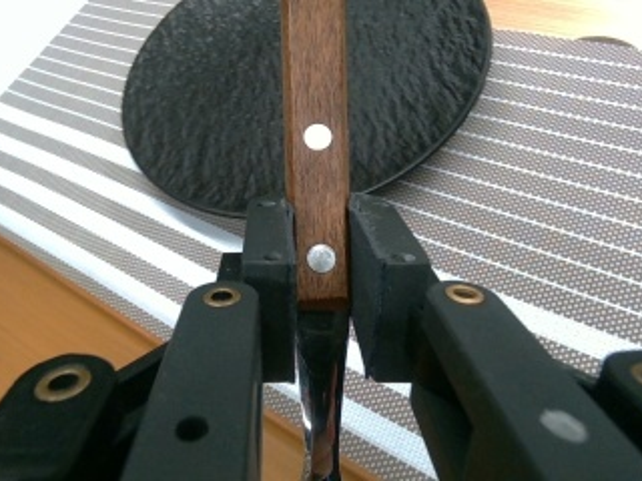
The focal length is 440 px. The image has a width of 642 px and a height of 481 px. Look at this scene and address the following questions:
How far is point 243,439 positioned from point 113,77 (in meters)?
0.326

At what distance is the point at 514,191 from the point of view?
211 millimetres

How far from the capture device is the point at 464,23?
23.5 cm

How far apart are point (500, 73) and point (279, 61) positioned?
12.6 cm

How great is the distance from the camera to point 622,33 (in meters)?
0.267

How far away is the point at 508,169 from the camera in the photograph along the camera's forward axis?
21.6 cm

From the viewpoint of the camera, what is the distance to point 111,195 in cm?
25.3

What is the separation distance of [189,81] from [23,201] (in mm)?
132

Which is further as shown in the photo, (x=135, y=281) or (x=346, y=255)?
(x=135, y=281)

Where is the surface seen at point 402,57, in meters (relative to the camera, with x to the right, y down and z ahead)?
(0.044, -0.101, 0.244)

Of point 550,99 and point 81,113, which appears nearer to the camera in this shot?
point 550,99

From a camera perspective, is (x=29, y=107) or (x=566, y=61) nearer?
(x=566, y=61)

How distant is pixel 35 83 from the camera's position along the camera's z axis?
320 millimetres

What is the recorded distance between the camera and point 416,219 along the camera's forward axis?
212mm

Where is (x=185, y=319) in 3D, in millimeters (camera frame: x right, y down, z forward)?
(-20, 12, 64)

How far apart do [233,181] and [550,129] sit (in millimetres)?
159

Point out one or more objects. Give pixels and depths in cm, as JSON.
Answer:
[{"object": "utensil", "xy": [315, 151], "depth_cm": 8.7}]

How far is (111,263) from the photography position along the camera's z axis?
0.758ft
